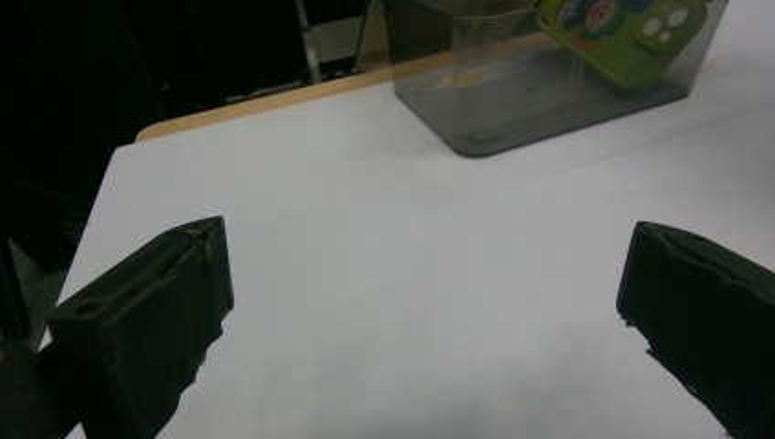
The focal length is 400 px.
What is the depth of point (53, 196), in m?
1.181
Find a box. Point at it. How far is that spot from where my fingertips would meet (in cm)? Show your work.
Where the fingertips would meet: at (421, 246), depth ≈ 11.4 cm
Box: at (518, 70), depth ≈ 26.5 cm
Ahead = object depth - fingertip depth = 26.5 - 11.4 = 15.1 cm
Right of the fingertips ≈ 7.8 cm
Down from the fingertips ≈ -10.8 cm
Straight-line distance = √(ahead² + right² + down²) = √(15.1² + 7.8² + (-10.8)²) = 20.1 cm
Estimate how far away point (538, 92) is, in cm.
28.0
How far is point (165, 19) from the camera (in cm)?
133.8
